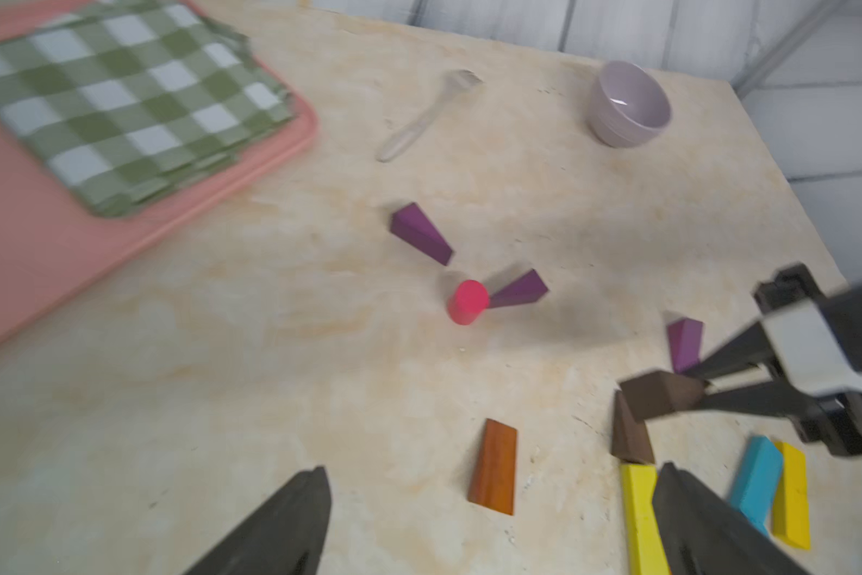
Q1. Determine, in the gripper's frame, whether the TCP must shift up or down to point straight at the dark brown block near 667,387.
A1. down

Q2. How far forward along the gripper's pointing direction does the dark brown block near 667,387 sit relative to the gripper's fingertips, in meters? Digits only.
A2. 0.106

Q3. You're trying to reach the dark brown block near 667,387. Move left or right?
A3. right

